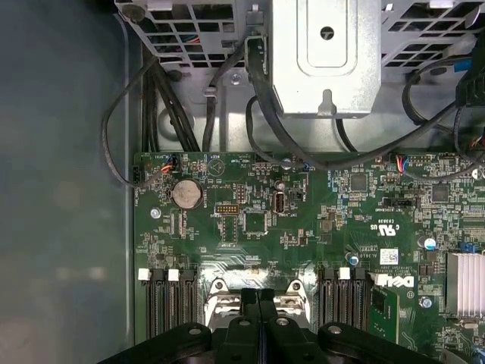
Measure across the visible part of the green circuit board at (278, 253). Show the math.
True size ≈ 22.5 cm
Endpoints: (134, 250), (446, 257)
Size in the image = √((446 - 134)² + (257 - 250)²) = 312 px
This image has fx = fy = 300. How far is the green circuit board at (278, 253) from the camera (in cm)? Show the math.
Depth = focal length × true size / size in the image = 300 × 22.5 / 312 = 21.6 cm
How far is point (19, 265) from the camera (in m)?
0.108
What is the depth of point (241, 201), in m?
0.216
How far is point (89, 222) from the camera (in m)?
0.162
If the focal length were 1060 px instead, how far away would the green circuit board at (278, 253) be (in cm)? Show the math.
Depth = focal length × true size / size in the image = 1060 × 22.5 / 312 = 76.4 cm
